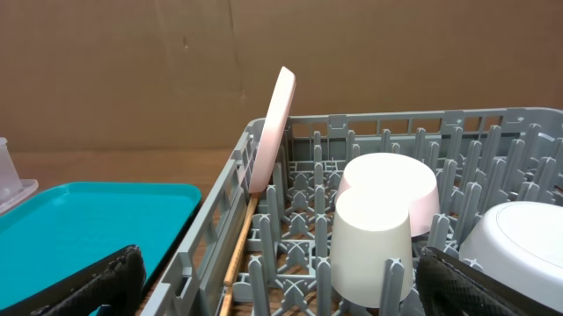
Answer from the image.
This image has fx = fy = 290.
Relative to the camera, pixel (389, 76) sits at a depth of 21.9 in.
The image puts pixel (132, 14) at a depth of 22.0 in.
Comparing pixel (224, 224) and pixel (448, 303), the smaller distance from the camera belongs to pixel (448, 303).
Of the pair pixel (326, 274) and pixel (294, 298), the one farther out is pixel (294, 298).
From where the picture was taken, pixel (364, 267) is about 8.9 in away.
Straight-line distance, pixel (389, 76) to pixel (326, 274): 18.1 in.
